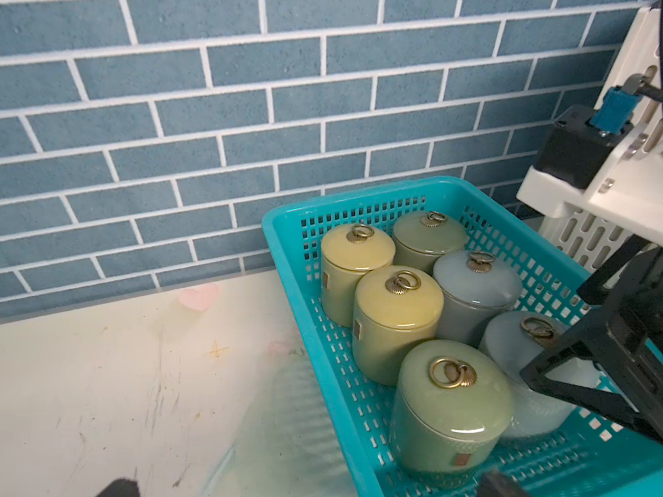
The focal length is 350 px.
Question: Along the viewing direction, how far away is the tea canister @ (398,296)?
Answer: 31.8 centimeters

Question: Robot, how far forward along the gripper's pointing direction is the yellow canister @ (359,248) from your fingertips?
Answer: 28.3 centimeters

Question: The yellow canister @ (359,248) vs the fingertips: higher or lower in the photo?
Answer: higher

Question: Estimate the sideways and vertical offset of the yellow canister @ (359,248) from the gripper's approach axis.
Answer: 5.4 centimeters right; 5.4 centimeters down

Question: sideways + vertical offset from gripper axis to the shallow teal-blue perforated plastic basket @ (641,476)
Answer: 19.4 centimeters right; 10.0 centimeters down

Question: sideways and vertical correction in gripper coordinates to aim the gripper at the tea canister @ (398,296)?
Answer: 8.1 centimeters right; 6.9 centimeters down

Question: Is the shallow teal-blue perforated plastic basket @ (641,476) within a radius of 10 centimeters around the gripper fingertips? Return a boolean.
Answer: false

